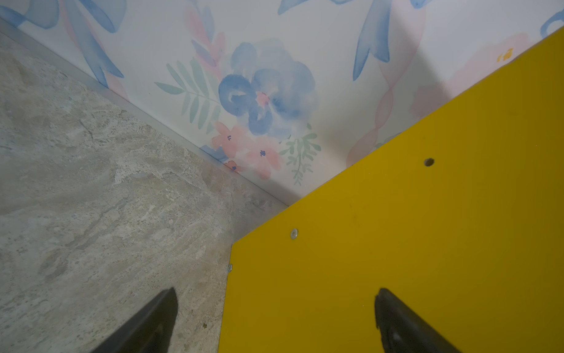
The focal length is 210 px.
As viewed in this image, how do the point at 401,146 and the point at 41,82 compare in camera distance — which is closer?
the point at 401,146

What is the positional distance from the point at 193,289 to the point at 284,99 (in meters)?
0.282

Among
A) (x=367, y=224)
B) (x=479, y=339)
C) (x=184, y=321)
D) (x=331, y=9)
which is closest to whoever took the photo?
(x=479, y=339)

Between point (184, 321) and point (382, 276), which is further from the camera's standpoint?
point (184, 321)

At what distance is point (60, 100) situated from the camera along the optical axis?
25.3 centimetres

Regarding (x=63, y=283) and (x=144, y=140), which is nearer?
(x=63, y=283)

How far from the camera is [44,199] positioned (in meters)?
0.199

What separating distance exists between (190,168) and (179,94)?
112 mm

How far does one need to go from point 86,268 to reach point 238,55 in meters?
0.293

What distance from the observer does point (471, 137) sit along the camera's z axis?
0.458ft

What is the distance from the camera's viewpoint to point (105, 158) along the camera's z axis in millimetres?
256

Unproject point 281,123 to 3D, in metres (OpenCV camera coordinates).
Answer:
(-0.002, -0.084, 0.357)

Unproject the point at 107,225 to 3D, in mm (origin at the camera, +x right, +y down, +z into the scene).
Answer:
(-196, 52, 225)

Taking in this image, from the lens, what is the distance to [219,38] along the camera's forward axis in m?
0.277

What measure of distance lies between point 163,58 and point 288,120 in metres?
0.202

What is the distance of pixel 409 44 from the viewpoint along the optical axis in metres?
0.278

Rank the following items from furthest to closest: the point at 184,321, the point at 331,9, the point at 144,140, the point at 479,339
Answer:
1. the point at 144,140
2. the point at 331,9
3. the point at 184,321
4. the point at 479,339

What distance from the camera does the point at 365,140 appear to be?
14.68 inches

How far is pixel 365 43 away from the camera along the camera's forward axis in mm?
278

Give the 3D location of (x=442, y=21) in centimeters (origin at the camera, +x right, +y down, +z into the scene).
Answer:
(19.4, -17.5, 26.1)

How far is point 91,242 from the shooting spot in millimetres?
208

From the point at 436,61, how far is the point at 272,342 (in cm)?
37.5

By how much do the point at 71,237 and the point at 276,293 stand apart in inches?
8.41
